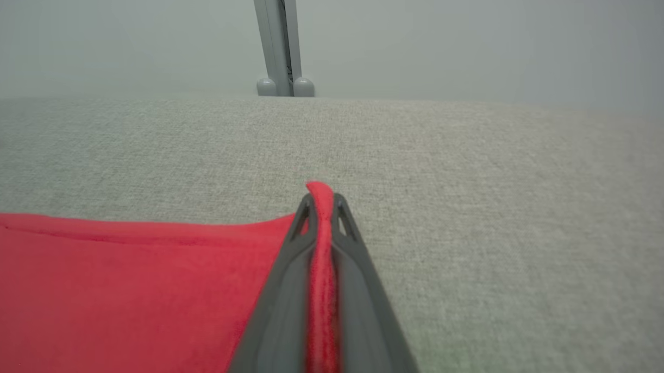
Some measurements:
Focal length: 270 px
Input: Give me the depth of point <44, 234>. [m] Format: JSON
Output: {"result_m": 0.116}
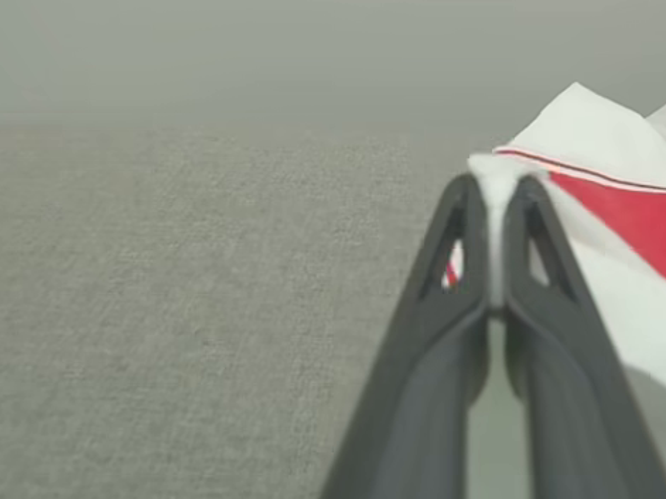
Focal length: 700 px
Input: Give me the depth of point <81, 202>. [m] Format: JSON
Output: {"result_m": 0.368}
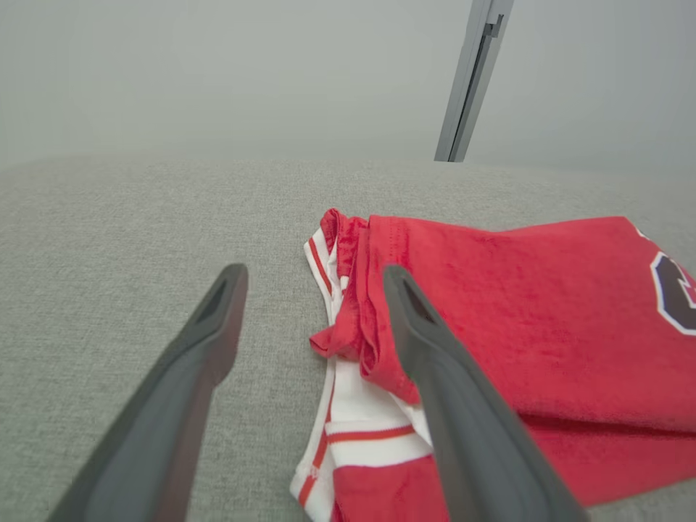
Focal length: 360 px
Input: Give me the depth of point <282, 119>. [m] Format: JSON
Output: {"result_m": 0.670}
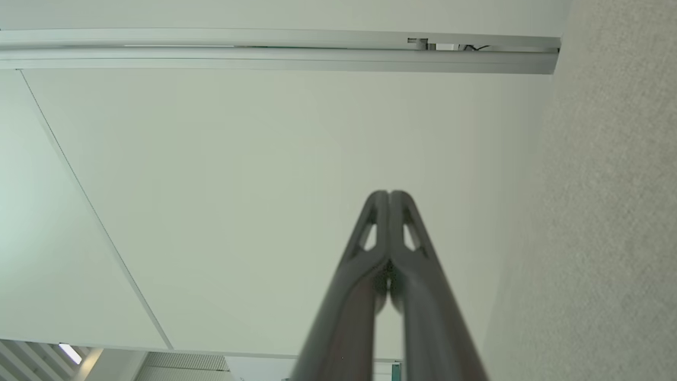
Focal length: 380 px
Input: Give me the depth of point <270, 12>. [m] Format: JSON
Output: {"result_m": 0.662}
